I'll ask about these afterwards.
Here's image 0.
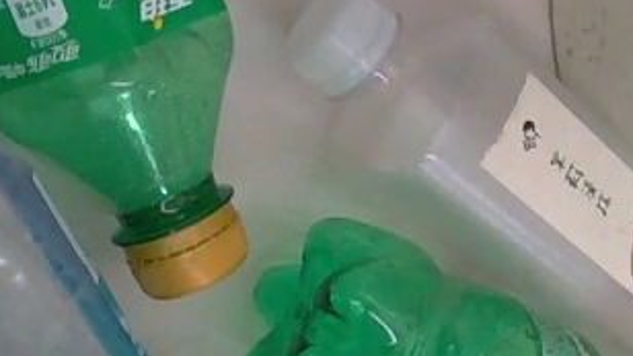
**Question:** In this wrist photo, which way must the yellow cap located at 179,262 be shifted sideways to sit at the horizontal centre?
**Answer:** Right.

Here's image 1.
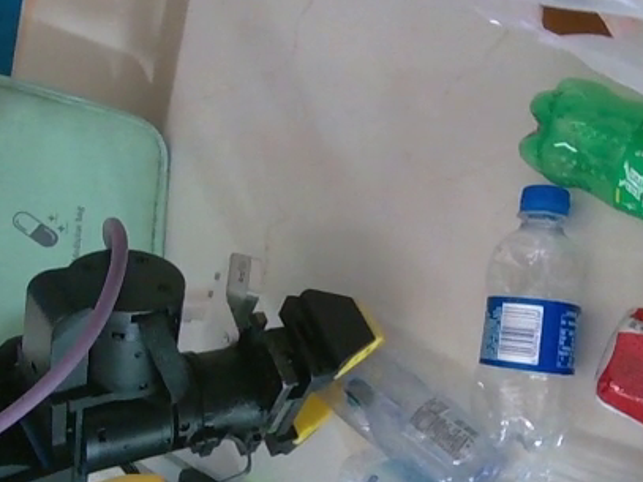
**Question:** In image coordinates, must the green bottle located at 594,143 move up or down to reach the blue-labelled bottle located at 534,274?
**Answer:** Down.

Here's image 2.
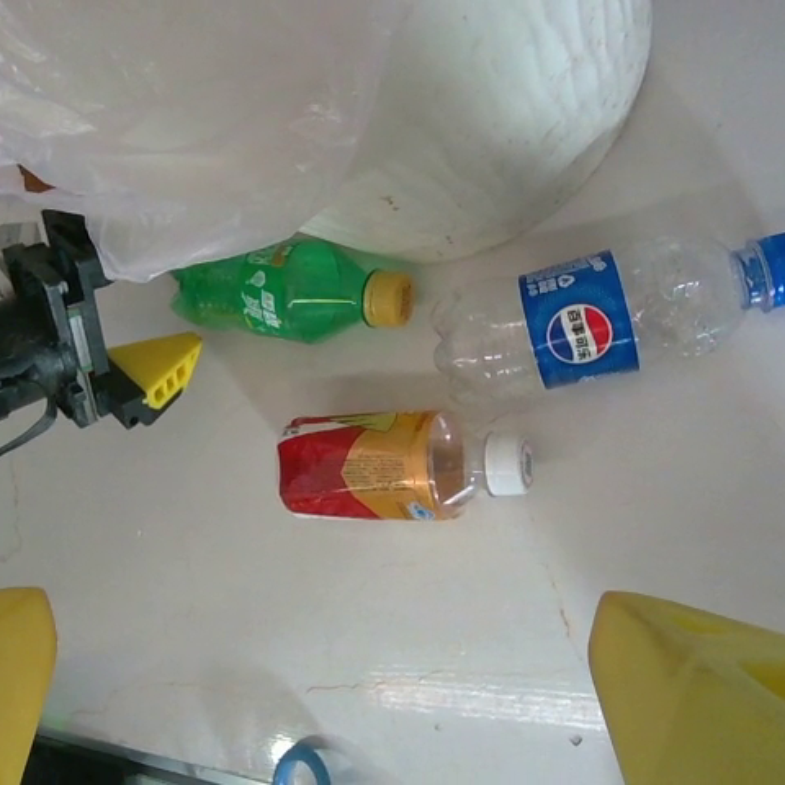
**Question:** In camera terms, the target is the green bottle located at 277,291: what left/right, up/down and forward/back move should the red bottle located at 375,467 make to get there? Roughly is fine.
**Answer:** 52 mm to the left, then 94 mm up, then 36 mm forward.

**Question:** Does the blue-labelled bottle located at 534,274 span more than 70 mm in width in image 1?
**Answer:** No.

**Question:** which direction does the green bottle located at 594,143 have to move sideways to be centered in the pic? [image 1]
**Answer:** Left.

